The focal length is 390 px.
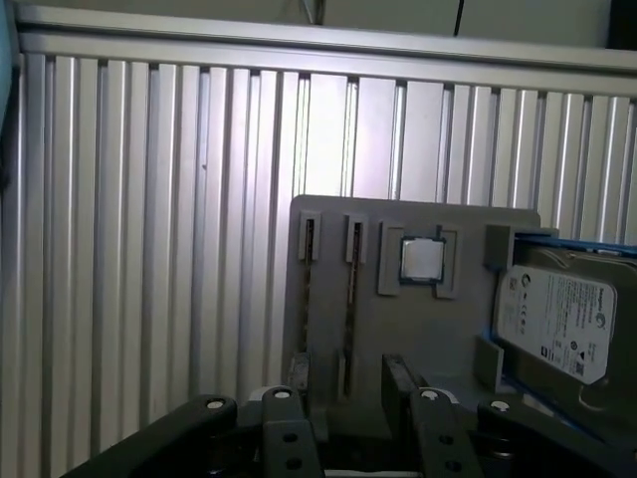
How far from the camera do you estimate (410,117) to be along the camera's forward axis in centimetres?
31.7

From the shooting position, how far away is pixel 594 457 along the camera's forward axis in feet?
0.276

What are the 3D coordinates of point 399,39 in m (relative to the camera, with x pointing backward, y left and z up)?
(-0.311, -0.064, 0.163)

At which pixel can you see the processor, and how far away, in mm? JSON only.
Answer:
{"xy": [423, 259], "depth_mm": 306}

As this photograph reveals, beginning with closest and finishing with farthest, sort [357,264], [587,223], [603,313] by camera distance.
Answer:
[603,313]
[357,264]
[587,223]

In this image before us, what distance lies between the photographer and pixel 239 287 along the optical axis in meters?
0.321

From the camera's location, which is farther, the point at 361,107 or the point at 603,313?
the point at 361,107

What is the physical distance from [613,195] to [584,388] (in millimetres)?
193

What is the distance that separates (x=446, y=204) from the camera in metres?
0.316

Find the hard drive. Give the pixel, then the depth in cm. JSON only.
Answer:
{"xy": [557, 319], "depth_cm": 24.3}

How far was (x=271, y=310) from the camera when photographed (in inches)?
12.78

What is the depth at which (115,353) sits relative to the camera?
0.321 metres

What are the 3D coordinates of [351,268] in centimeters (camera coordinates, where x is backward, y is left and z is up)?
(-30.9, -2.6, -1.9)

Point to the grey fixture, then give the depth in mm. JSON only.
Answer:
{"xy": [468, 224], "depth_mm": 317}

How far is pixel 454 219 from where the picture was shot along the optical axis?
31.6 centimetres

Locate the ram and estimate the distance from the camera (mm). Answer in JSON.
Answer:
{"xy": [350, 300], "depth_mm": 314}

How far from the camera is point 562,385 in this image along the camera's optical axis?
23.5cm

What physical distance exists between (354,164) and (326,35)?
0.341 feet

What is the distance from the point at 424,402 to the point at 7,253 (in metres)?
0.349

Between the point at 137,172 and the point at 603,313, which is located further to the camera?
the point at 137,172

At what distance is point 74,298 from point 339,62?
0.288 meters
